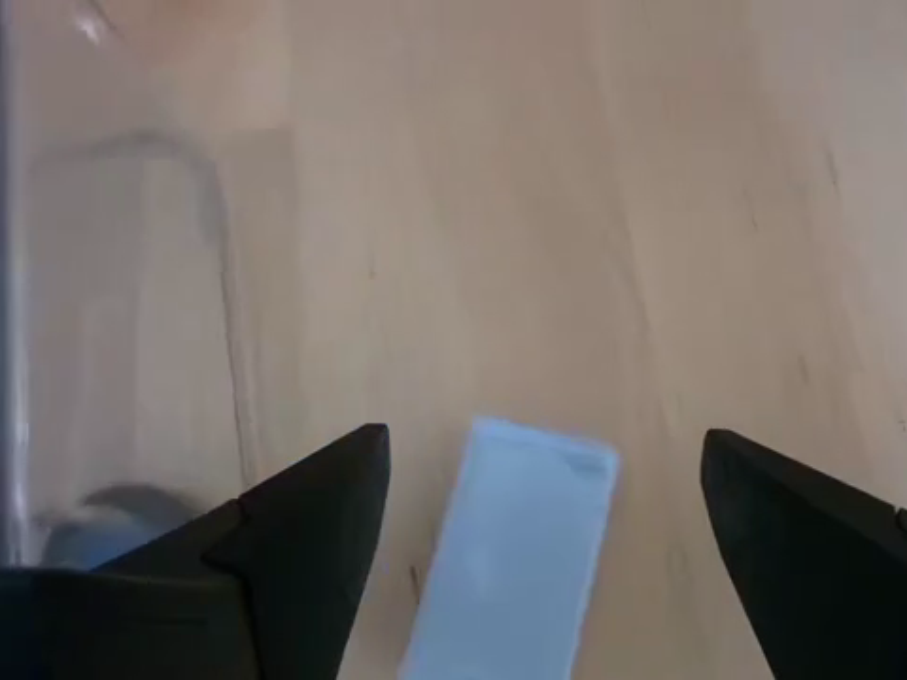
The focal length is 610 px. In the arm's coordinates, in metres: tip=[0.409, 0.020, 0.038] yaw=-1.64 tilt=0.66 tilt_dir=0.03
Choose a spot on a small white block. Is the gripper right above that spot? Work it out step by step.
Small white block: pixel (518, 539)
Spot straight below the gripper: (541, 469)
Error right in the picture ≈ -0.006 m
Error up in the picture ≈ -0.014 m
Picture right, in the arm's axes = (cos(yaw), sin(yaw)) = (cos(-1.64), sin(-1.64)) = (-0.069, -0.998)
Picture up, in the arm's axes = (-sin(yaw), cos(yaw)) = (0.998, -0.069)
Move = error right × picture right + error up × picture up = -0.006 × (-0.069, -0.998) + (-0.014) × (0.998, -0.069) = (-0.014, 0.007) m
Goal = tip + move = (0.409, 0.020) + (-0.014, 0.007) = (0.395, 0.027) m
Length of the move = √((-0.014)² + 0.007²) = 0.016 m
Lined up (within 0.02 m)? 0.016 < 0.02, so yes
